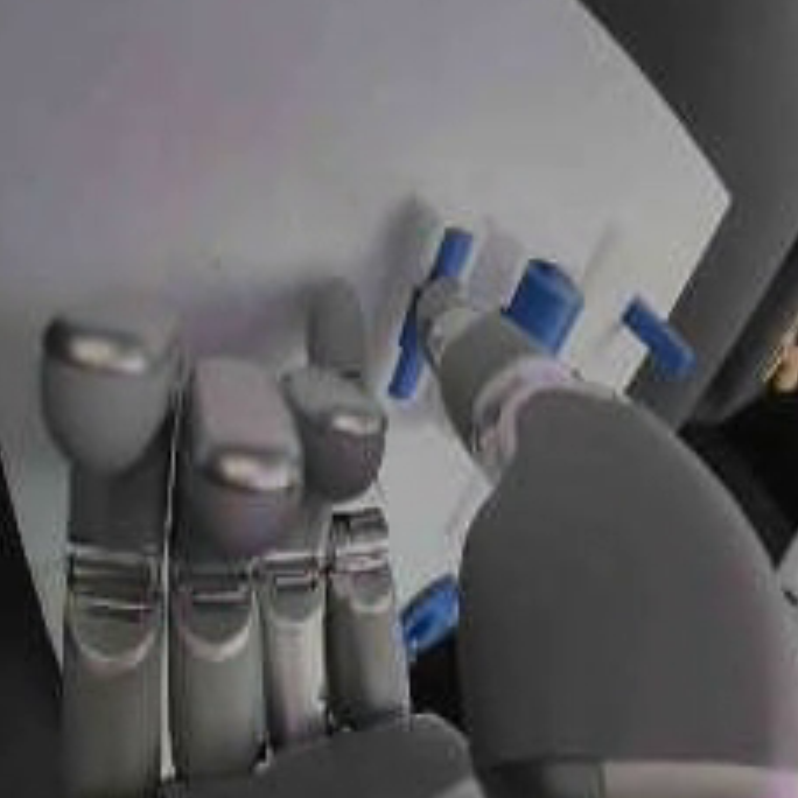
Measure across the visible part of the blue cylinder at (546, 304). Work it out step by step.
Physical span ≈ 2.3 cm
Edge pixels: (515, 289), (575, 319)
Span in pixels = sqrt((575 - 515)^2 + (319 - 289)^2) = 67 px
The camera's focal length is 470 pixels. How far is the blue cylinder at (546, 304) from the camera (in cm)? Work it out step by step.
Depth = focal length * physical span / span in pixels = 470 * 2.3 / 67 = 16.1 cm
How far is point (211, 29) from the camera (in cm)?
7.5
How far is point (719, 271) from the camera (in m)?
0.346
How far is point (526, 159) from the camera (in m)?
0.144
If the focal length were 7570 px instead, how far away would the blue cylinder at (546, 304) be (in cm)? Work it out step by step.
Depth = focal length * physical span / span in pixels = 7570 * 2.3 / 67 = 259.9 cm
